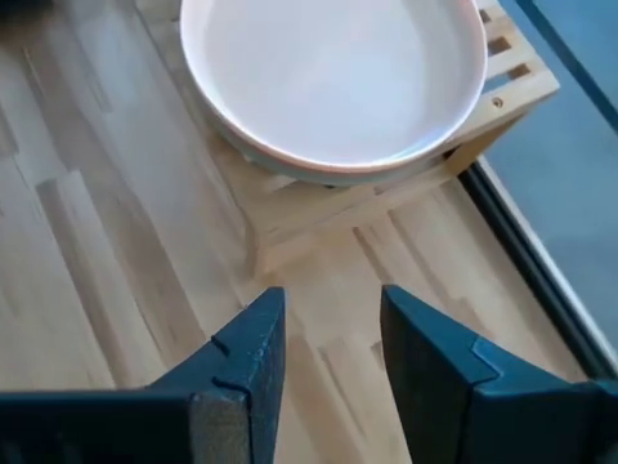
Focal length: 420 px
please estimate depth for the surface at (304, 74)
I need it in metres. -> 0.260 metres
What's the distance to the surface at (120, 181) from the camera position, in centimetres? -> 41.9 centimetres
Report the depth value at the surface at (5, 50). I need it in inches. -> 17.4 inches
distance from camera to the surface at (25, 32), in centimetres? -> 45.1 centimetres
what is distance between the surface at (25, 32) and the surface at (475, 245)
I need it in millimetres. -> 550 millimetres
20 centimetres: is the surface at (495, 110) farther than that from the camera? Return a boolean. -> True
